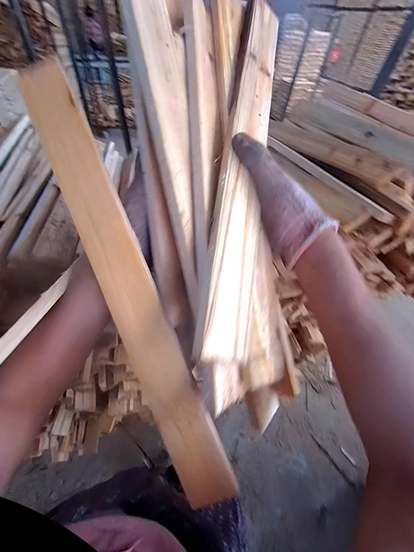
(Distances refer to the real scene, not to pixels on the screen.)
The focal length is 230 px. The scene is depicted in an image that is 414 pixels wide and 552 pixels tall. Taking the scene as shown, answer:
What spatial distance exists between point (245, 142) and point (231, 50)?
15.8cm

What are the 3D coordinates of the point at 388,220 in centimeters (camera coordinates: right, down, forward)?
(31.9, -9.7, 40.9)

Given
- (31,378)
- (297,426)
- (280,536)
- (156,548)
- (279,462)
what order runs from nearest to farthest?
1. (156,548)
2. (31,378)
3. (280,536)
4. (279,462)
5. (297,426)

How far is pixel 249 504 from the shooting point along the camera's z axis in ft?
3.677

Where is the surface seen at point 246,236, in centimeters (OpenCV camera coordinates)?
(4.1, -4.1, 24.4)

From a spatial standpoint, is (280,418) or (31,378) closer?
(31,378)

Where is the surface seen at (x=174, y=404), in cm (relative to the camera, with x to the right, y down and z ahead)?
(-3.3, 13.2, 23.9)

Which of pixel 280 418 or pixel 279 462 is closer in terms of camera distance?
pixel 279 462

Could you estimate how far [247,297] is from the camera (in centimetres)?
23.1

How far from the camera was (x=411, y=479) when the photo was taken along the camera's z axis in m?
0.186

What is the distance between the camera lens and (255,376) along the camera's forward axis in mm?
242

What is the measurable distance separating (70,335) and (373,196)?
558mm

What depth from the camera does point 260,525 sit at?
3.518ft

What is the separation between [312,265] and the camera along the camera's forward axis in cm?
25.2

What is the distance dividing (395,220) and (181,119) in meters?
0.404

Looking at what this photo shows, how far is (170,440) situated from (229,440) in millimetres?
1259

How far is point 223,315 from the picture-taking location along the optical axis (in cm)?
21.4

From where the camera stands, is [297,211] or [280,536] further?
[280,536]

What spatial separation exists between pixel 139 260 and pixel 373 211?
403 mm

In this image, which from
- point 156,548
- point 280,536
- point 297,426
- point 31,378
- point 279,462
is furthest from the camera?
point 297,426

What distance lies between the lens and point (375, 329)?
0.717 feet

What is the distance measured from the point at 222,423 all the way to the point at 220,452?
1305 mm

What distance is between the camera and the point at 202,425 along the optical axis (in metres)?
0.237
